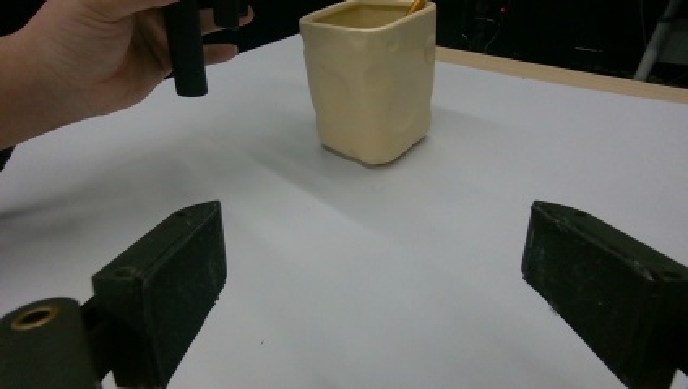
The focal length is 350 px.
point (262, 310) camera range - 7.8 inches
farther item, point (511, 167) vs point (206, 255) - point (511, 167)
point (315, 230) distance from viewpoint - 9.5 inches
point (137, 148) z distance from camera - 14.3 inches
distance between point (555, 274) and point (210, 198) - 10.0 inches
